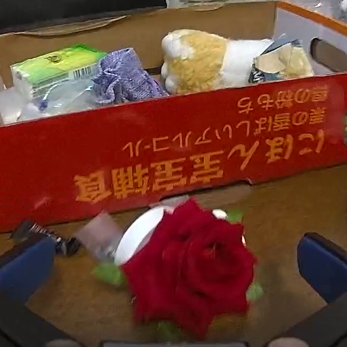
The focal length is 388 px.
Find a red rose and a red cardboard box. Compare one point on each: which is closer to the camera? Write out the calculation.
Red rose: pixel (191, 269), depth: about 15.0 cm
Red cardboard box: pixel (178, 151), depth: about 21.4 cm
Depths: 15.0 < 21.4
Answer: red rose
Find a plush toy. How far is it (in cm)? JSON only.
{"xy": [205, 56], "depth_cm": 31.9}
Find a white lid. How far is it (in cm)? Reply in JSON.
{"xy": [139, 235], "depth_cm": 16.0}
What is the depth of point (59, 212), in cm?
21.6
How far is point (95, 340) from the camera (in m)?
0.153
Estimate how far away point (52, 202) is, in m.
0.211
